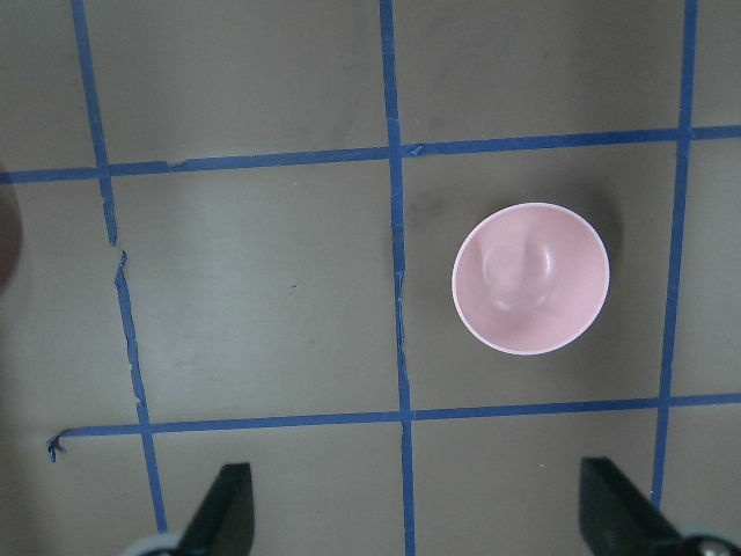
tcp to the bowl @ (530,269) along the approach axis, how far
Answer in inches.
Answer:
12.0 in
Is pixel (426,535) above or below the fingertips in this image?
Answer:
Below
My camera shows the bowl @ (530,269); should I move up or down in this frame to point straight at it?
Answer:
Up
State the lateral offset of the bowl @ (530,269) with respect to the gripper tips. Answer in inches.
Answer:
Right: 4.7 in
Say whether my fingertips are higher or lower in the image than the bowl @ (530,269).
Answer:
Lower
